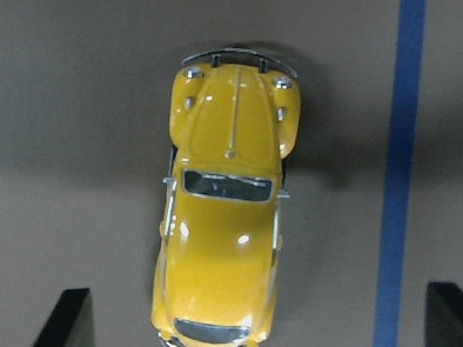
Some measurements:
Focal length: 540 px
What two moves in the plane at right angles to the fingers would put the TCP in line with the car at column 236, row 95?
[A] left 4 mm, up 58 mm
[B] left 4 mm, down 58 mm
[A]
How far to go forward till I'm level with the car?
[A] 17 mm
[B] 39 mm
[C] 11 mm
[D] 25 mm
[B]
